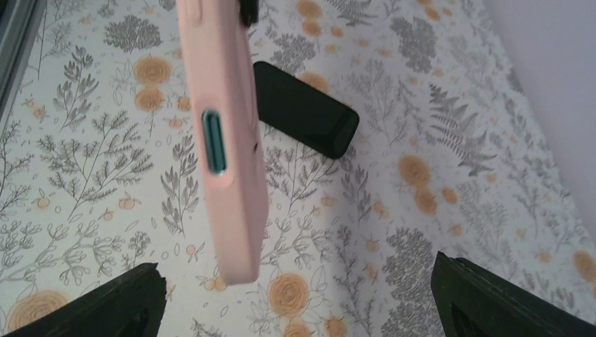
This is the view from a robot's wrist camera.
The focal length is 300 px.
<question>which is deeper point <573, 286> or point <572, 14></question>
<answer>Point <572, 14></answer>
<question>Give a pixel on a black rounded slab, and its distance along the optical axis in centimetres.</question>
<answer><306, 109>, 37 cm</answer>
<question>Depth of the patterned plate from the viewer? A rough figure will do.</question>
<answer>Not in the image</answer>
